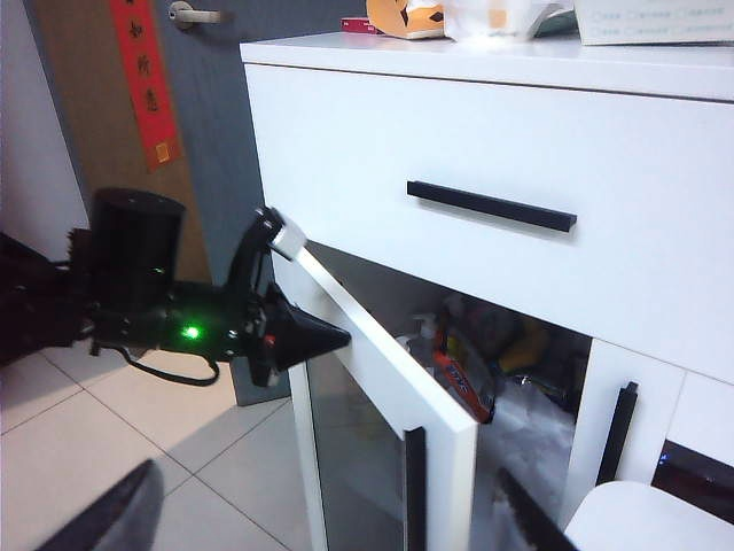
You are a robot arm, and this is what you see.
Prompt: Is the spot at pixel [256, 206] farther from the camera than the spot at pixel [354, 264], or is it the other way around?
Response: The spot at pixel [256, 206].

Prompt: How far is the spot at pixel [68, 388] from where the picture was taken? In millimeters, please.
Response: 1780mm.

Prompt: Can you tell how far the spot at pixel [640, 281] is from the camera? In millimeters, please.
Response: 370mm.

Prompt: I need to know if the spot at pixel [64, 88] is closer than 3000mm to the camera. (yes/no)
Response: Yes.

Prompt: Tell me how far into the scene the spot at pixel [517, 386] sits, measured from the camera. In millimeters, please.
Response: 930mm.

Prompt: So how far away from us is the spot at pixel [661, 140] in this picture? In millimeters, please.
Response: 327mm.

